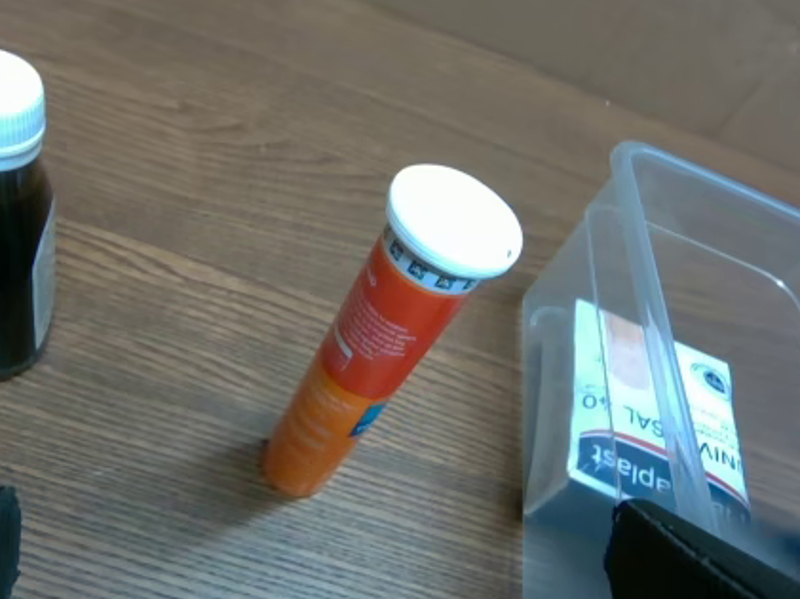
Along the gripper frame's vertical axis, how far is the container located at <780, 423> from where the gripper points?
Down: 4.6 in.
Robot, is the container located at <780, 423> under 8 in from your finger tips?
No.
